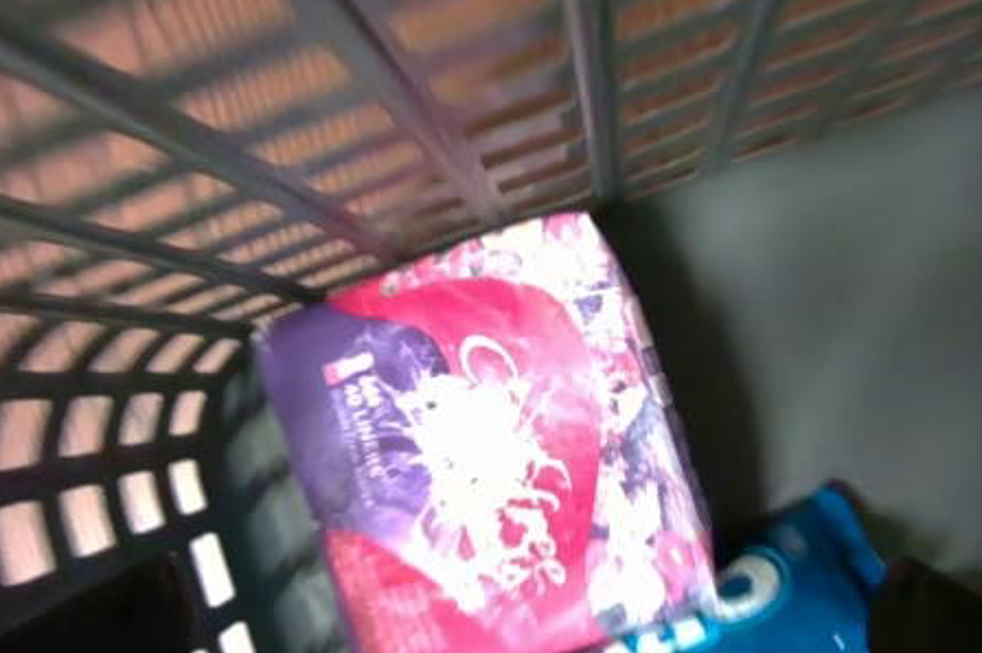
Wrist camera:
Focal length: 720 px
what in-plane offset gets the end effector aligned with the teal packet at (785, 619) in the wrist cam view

right 81 millimetres; down 100 millimetres

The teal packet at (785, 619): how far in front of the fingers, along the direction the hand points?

90 millimetres

